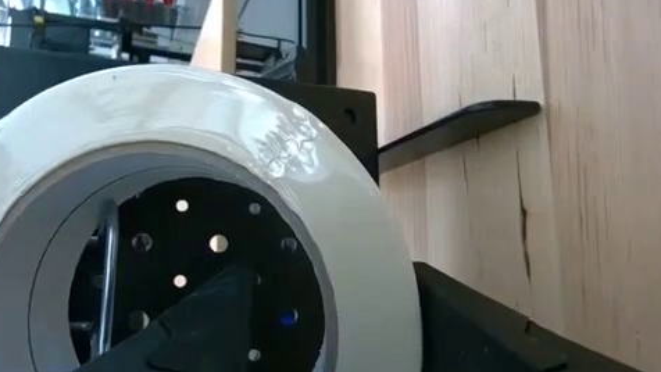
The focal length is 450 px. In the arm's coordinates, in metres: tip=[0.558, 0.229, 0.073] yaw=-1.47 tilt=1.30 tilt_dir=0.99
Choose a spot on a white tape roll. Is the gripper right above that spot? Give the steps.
White tape roll: pixel (361, 231)
Going straight down, the gripper lands at: (336, 284)
Error right in the picture ≈ 0.028 m
Error up in the picture ≈ 0.006 m
Picture right, in the arm's axes = (cos(yaw), sin(yaw)) = (cos(-1.47), sin(-1.47)) = (0.101, -0.995)
Picture up, in the arm's axes = (-sin(yaw), cos(yaw)) = (0.995, 0.101)
Move = error right × picture right + error up × picture up = 0.028 × (0.101, -0.995) + 0.006 × (0.995, 0.101) = (0.009, -0.027) m
Target = tip + move = (0.558, 0.229) + (0.009, -0.027) = (0.567, 0.202) m
Length of the move = √(0.009² + (-0.027)²) = 0.028 m
Lined up (within 0.02 m)? 0.028 ≥ 0.02, so no
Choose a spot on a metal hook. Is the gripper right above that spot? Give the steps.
Metal hook: pixel (107, 286)
Going straight down, the gripper lands at: (336, 284)
Error right in the picture ≈ -0.039 m
Error up in the picture ≈ 0.002 m
Picture right, in the arm's axes = (cos(yaw), sin(yaw)) = (cos(-1.47), sin(-1.47)) = (0.101, -0.995)
Picture up, in the arm's axes = (-sin(yaw), cos(yaw)) = (0.995, 0.101)
Move = error right × picture right + error up × picture up = -0.039 × (0.101, -0.995) + 0.002 × (0.995, 0.101) = (-0.002, 0.039) m
Target = tip + move = (0.558, 0.229) + (-0.002, 0.039) = (0.556, 0.268) m
Length of the move = √((-0.002)² + 0.039²) = 0.039 m
Lined up (within 0.02 m)? 0.039 ≥ 0.02, so no
